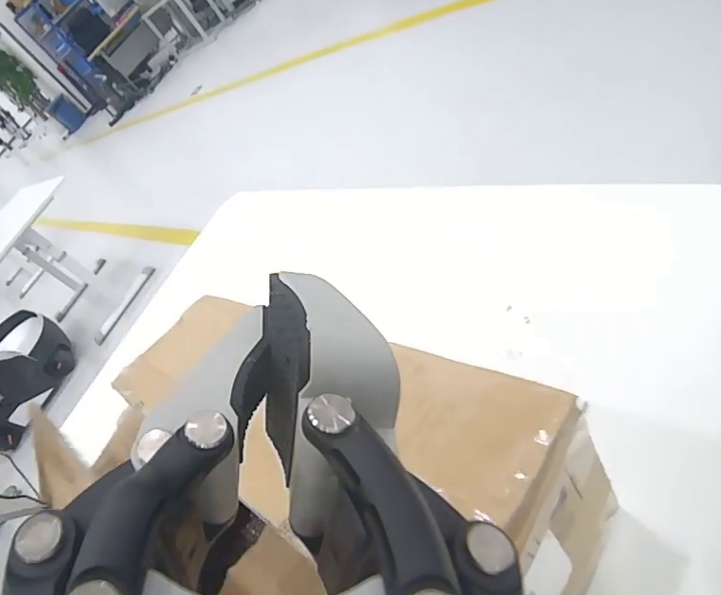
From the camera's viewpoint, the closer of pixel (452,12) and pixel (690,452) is pixel (690,452).
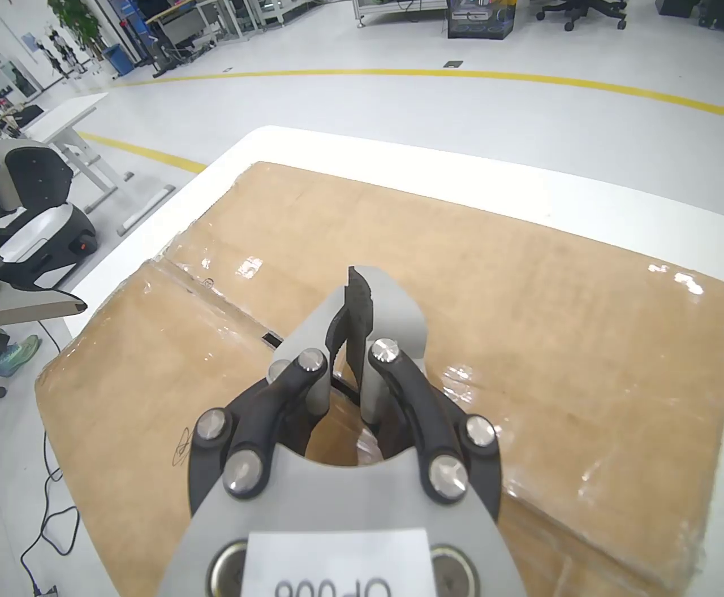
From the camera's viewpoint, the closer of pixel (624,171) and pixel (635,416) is pixel (635,416).
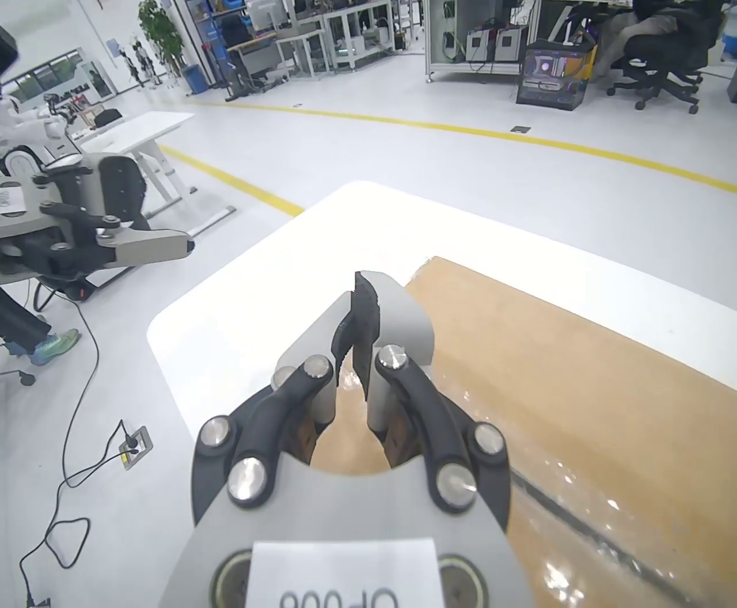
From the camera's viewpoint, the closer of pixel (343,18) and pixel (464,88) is pixel (464,88).
